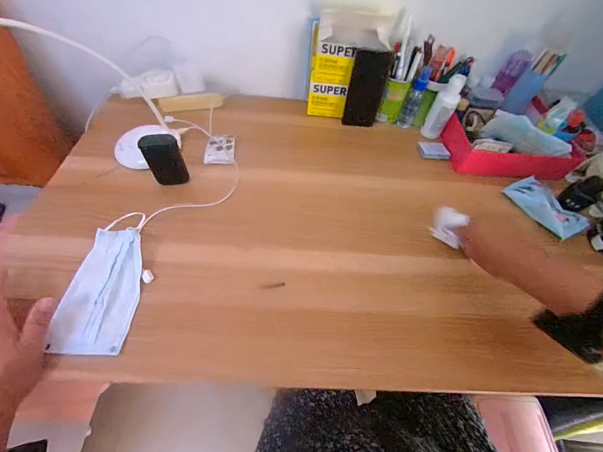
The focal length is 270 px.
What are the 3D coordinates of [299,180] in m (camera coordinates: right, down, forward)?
(-0.005, -0.095, 0.573)

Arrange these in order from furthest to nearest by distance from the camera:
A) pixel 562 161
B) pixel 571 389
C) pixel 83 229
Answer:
pixel 562 161, pixel 83 229, pixel 571 389

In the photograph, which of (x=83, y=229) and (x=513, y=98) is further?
(x=513, y=98)

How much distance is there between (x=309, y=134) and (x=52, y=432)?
3.034ft

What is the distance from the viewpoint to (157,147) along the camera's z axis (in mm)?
422

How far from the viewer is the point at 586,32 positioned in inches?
22.92

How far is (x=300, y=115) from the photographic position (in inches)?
24.62

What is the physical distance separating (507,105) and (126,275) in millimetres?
766

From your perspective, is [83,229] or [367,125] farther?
[367,125]

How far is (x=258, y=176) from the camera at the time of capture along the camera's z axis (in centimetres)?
57.0

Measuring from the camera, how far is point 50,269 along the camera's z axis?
39.6 cm

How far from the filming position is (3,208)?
684mm

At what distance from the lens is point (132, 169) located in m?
0.49

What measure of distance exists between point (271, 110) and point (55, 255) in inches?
18.97

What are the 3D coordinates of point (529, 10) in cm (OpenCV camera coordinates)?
(42.9, -40.5, 51.3)

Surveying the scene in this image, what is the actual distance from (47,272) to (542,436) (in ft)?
3.59

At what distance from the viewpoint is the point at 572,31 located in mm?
602

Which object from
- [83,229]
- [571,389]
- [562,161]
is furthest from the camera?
[562,161]

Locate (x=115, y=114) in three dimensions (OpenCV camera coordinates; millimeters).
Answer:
(-355, -213, 520)

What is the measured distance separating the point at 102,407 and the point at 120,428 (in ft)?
0.32

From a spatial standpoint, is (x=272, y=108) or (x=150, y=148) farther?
(x=272, y=108)

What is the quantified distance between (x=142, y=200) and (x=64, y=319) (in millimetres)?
223

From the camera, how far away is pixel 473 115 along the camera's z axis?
0.57 m
